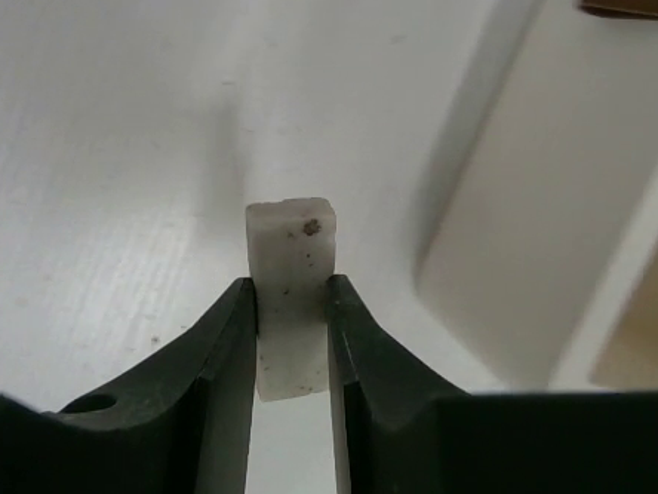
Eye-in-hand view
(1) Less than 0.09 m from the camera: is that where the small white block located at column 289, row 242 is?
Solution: No.
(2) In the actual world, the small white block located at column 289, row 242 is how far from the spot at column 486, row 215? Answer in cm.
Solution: They're about 10 cm apart.
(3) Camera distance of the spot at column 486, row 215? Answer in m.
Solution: Estimated at 0.21 m.
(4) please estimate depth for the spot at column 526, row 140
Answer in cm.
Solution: I'd estimate 20 cm.
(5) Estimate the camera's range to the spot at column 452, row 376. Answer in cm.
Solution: It's 28 cm away.
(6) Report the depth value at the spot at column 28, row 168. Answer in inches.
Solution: I'd say 7 in.
